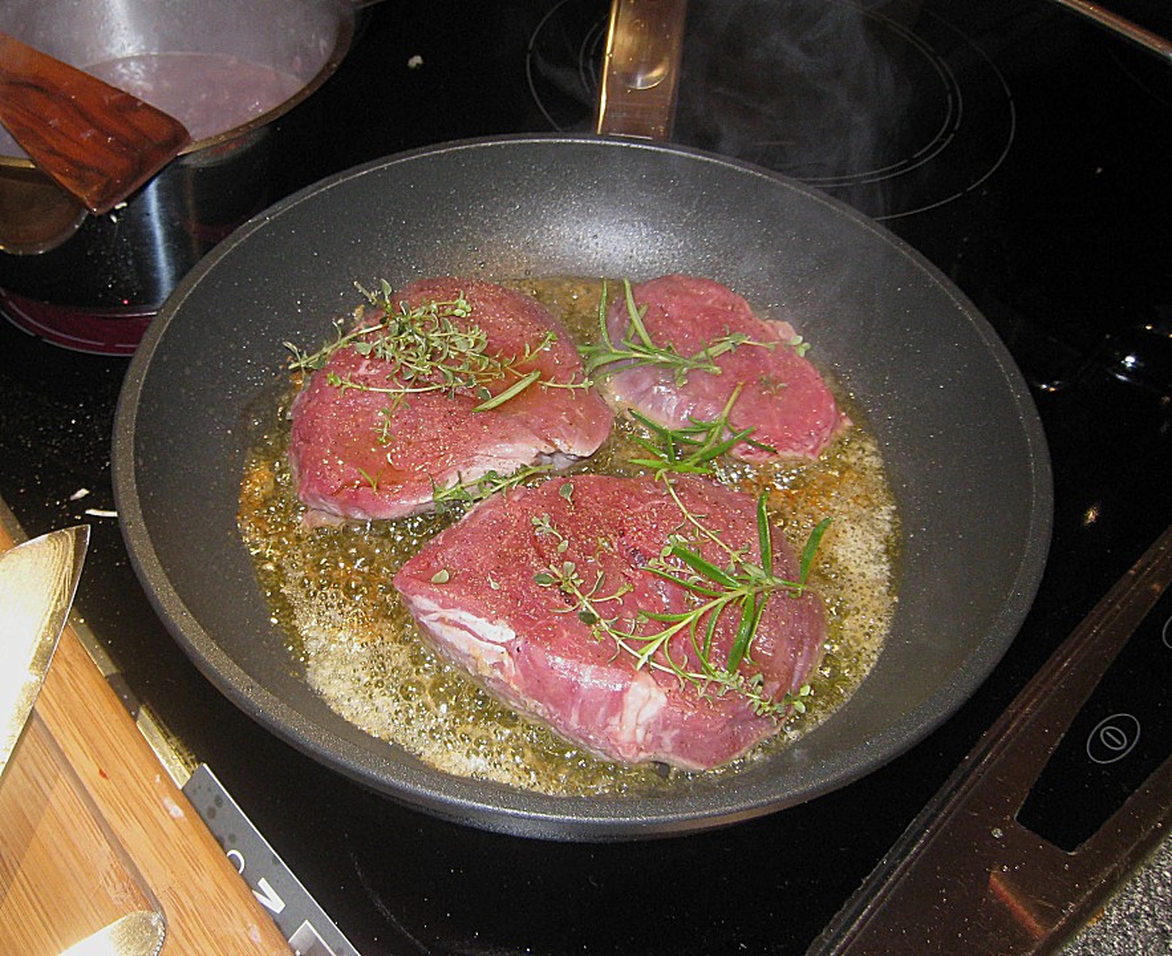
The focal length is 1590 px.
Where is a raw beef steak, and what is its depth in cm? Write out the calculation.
Position in the image: (609, 567)
Endpoints: (410, 559), (805, 675)
Span in the image = √((805 − 410)² + (675 − 559)²) = 412 px
Actual span ≈ 11.4 cm
Depth = focal length × actual span ÷ span in the image = 1590 × 11.4 ÷ 412 = 44.0 cm
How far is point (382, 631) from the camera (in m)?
0.46
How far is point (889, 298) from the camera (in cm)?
53.5
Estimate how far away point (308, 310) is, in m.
0.53
